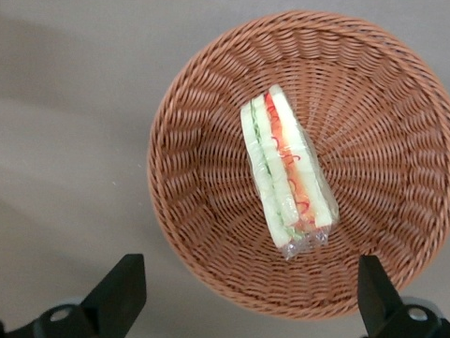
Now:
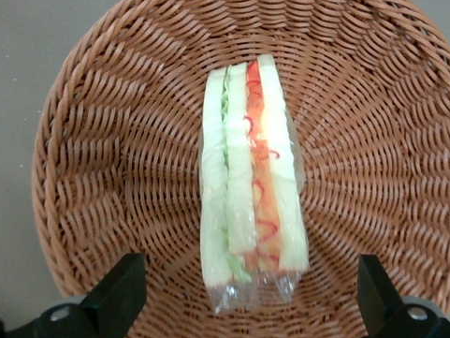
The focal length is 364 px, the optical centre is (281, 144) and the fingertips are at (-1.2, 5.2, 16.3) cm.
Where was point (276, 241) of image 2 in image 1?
[310, 212]
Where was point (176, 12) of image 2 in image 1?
[225, 61]
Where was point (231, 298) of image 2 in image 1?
[292, 250]
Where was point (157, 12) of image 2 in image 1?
[213, 64]
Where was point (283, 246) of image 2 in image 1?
[315, 214]
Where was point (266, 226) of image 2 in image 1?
[302, 205]
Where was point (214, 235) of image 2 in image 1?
[274, 218]
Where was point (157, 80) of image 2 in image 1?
[215, 107]
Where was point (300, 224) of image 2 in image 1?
[322, 198]
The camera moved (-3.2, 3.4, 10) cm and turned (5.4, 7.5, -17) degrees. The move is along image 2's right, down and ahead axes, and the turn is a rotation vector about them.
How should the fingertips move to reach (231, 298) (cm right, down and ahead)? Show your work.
In image 1: (292, 250)
Lens distortion: small
Corrected for the turn = (292, 250) rotated by (-5.4, -7.5, 17) degrees = (206, 281)
Disparity in x = 206 − 231 = -25 px
Pixels from centre = 206 − 281 = -75 px
Depth = (focal length × move right − pixels from centre × move ahead) / disparity = (364 × (-3.2) − (-75) × 10) / (-25) = (-1164.8 − (-750)) / (-25) = -414.8 / (-25) = 16.6 cm
Right of the camera = (x − centre x) × depth / focal length = (231 − 281) × 16.6 / 364 = -2.3 cm
Down from the camera = (y − centre y) × depth / focal length = (298 − 144) × 16.6 / 364 = 7.0 cm
From the fingertips = (right, down, depth) − fingertips = (-2.3, 7.0, 16.6) − (-1.2, 5.2, 16.3) = (-1.1, 1.8, 0.3) cm
Is that point where the fingertips would close? maybe
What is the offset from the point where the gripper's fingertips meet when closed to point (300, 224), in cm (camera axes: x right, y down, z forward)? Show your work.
In image 1: (322, 198)
Lens distortion: small
Corrected for the turn = (322, 198) rotated by (-5.4, -7.5, 17) degrees = (252, 236)
Disparity in x = 252 − 300 = -48 px
Pixels from centre = 252 − 281 = -29 px
Depth = (focal length × move right − pixels from centre × move ahead) / disparity = (364 × (-3.2) − (-29) × 10) / (-48) = (-1164.8 − (-290)) / (-48) = -874.8 / (-48) = 18.2 cm
Right of the camera = (x − centre x) × depth / focal length = (300 − 281) × 18.2 / 364 = 1.0 cm
Down from the camera = (y − centre y) × depth / focal length = (224 − 144) × 18.2 / 364 = 4.0 cm
From the fingertips = (right, down, depth) − fingertips = (1.0, 4.0, 18.2) − (-1.2, 5.2, 16.3) = (2.2, -1.2, 1.9) cm
Is that point where the fingertips would close? no
